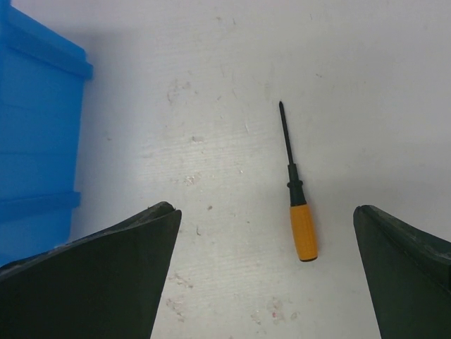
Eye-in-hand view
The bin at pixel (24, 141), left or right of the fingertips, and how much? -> Left 20 cm
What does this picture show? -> It shows a small screwdriver on a worn white surface between two dark gripper fingers, with a blue container off to the left.
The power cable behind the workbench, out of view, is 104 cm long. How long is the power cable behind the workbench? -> 104 cm
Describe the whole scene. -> A screwdriver with an orange and black handle lies on a pale, scuffed surface. Part of a blue plastic container is visible at the left edge, and two dark gripper fingers reach in from the bottom corners.
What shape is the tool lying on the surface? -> It is long and straight, with a thin shaft and a thicker rounded handle.
